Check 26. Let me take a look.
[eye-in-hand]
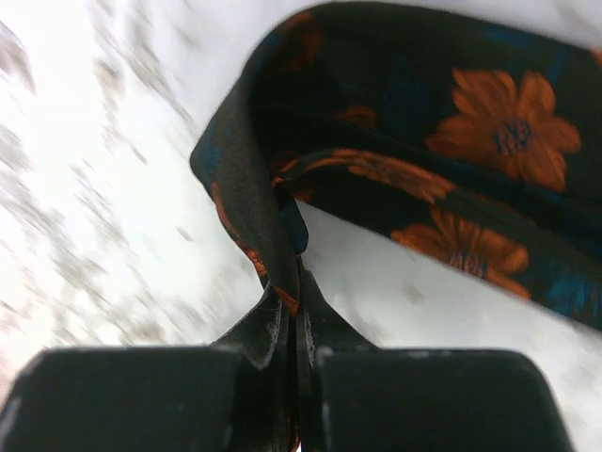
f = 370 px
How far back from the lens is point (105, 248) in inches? ~7.2 in
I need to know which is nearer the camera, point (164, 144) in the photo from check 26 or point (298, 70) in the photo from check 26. point (298, 70) in the photo from check 26
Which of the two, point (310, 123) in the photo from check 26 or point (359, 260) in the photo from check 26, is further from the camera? point (359, 260) in the photo from check 26
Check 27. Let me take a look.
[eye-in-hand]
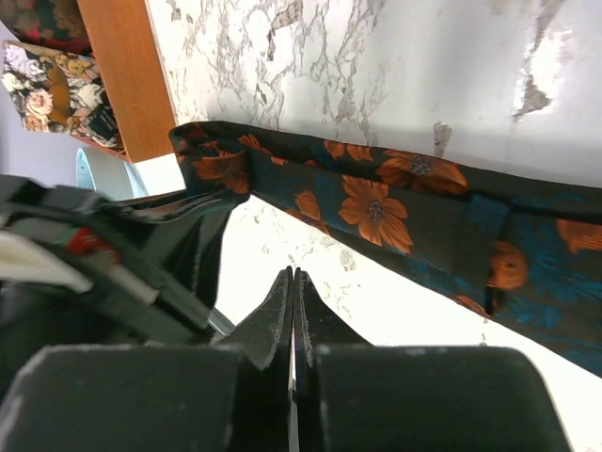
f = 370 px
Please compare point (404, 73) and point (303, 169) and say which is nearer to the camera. point (404, 73)
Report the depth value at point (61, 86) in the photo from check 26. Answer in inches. ~6.1 in
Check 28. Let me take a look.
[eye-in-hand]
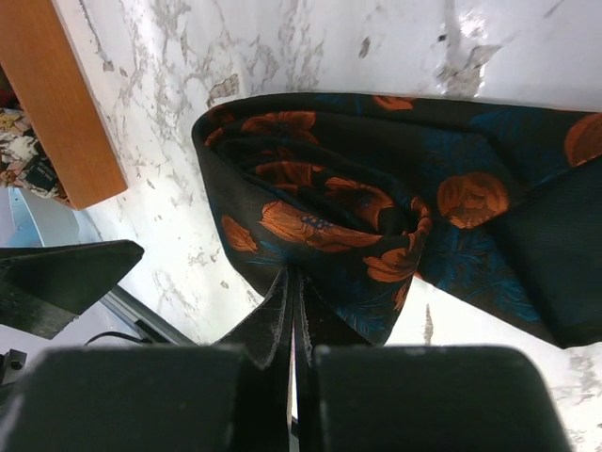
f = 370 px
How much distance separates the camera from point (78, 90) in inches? ~11.5 in
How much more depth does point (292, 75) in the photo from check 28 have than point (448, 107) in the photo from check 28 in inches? ~1.5 in
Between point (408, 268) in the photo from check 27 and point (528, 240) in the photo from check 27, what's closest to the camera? point (528, 240) in the photo from check 27
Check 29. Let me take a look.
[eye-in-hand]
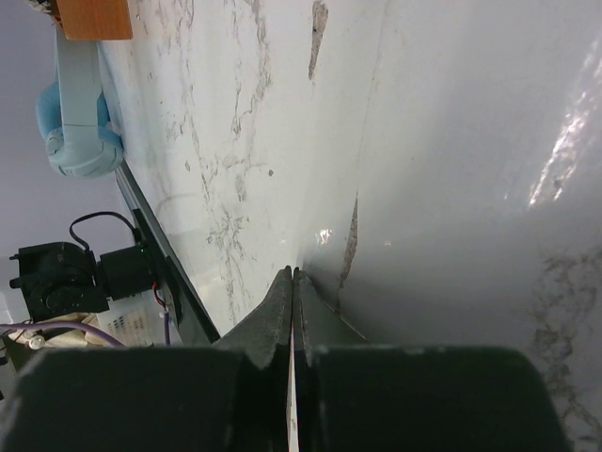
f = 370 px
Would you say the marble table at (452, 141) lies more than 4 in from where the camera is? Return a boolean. false
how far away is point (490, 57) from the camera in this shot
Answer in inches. ~2.6 in
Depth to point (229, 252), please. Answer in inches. ~9.0 in
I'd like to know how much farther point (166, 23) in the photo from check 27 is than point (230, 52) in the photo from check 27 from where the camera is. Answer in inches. ~2.0 in
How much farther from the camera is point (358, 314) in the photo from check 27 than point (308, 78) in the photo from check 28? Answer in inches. 3.0 in
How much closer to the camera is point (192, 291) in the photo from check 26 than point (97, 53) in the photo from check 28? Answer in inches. 3.3 in
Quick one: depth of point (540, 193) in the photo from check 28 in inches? ~4.5 in
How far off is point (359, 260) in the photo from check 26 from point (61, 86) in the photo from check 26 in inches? ~5.7 in
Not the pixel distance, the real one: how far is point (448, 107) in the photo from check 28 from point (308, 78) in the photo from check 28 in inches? ~2.4 in
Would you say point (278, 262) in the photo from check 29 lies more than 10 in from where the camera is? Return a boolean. false
